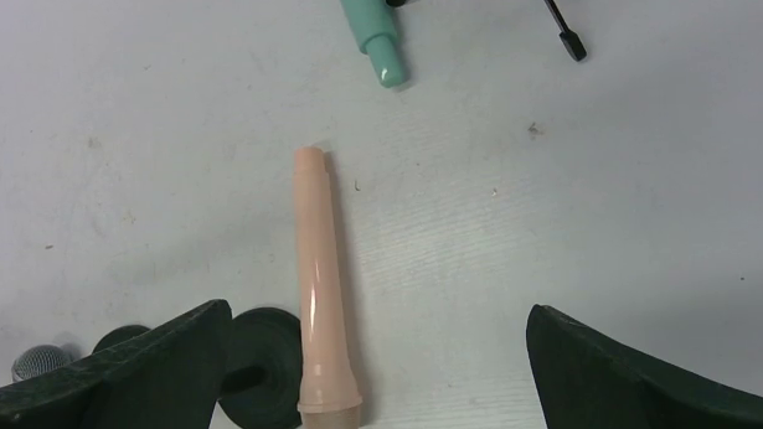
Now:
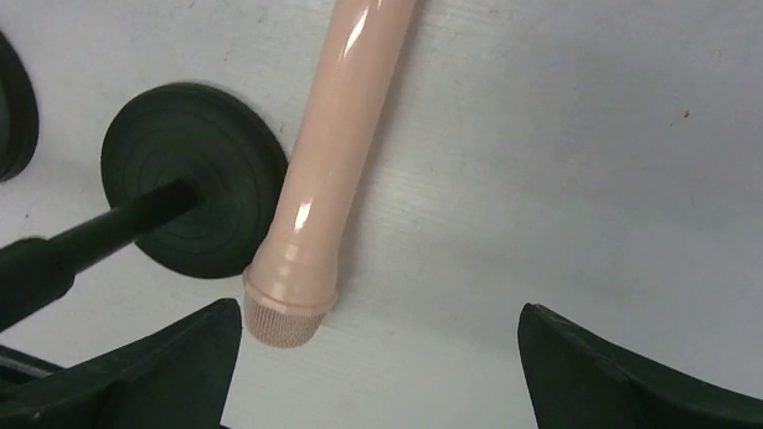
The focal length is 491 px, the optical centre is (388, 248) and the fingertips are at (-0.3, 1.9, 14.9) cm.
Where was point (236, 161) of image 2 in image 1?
[278, 339]
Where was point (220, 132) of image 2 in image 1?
[265, 326]
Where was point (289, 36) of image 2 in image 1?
[286, 261]
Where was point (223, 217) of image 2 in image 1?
[282, 380]
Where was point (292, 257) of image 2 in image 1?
[319, 372]
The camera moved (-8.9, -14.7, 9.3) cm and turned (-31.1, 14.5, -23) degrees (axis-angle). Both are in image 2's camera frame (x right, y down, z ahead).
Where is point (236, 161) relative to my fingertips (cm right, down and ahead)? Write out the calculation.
Same point in image 1: (278, 339)
Lens distortion: small
Without the rotation = (278, 339) rotated by (31.1, -14.5, 23) degrees = (149, -27)
Parallax in y = -27 − 161 = -188 px
Pixels from centre = -27 − 248 = -275 px
Depth = (focal length × move down − pixels from centre × move ahead) ÷ parallax = (491 × (-14.7) − (-275) × 9.3) ÷ (-188) = (-7217.7 − (-2557.5)) ÷ (-188) = -4660.2 ÷ (-188) = 24.8 cm
Right of the camera = (x − centre x) × depth ÷ focal length = (236 − 388) × 24.8 ÷ 491 = -7.7 cm
Down from the camera = (y − centre y) × depth ÷ focal length = (161 − 248) × 24.8 ÷ 491 = -4.4 cm
Offset = (right, down, depth) − fingertips = (-7.7, -4.4, 24.8) − (-0.3, 1.9, 14.9) = (-7.4, -6.3, 9.9) cm
Between the fingers? no
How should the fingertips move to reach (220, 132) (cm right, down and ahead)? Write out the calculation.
Same point in image 1: (265, 326)
Lens distortion: small
Without the rotation = (265, 326) rotated by (31.1, -14.5, 23) degrees = (135, -51)
Parallax in y = -51 − 132 = -183 px
Pixels from centre = -51 − 248 = -299 px
Depth = (focal length × move down − pixels from centre × move ahead) ÷ parallax = (491 × (-14.7) − (-299) × 9.3) ÷ (-183) = (-7217.7 − (-2780.7)) ÷ (-183) = -4437 ÷ (-183) = 24.2 cm
Right of the camera = (x − centre x) × depth ÷ focal length = (220 − 388) × 24.2 ÷ 491 = -8.3 cm
Down from the camera = (y − centre y) × depth ÷ focal length = (132 − 248) × 24.2 ÷ 491 = -5.7 cm
Offset = (right, down, depth) − fingertips = (-8.3, -5.7, 24.2) − (-0.3, 1.9, 14.9) = (-8.0, -7.6, 9.3) cm
Between the fingers? no
